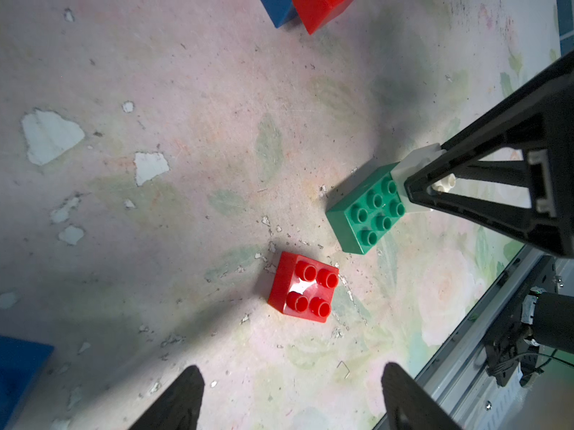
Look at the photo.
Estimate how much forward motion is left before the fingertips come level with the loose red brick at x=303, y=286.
4.2 centimetres.

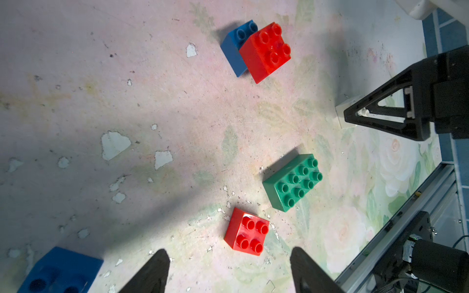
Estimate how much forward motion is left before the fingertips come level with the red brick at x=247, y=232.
4.0 centimetres.

